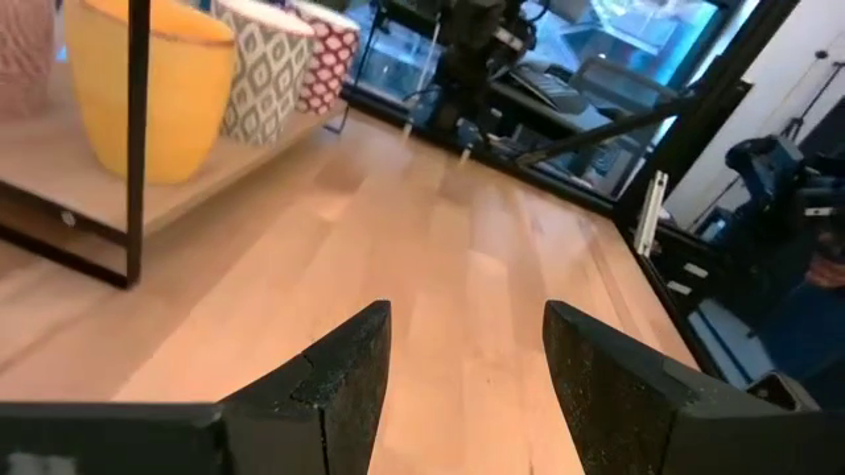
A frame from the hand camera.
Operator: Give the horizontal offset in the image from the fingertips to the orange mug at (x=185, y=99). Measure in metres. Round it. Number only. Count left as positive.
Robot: 0.16
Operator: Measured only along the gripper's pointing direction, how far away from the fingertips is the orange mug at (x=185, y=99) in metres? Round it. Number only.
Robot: 0.17
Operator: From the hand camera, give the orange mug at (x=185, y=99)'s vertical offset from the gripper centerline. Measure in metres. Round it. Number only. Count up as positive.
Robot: 0.05
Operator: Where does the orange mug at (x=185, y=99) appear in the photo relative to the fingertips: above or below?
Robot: above
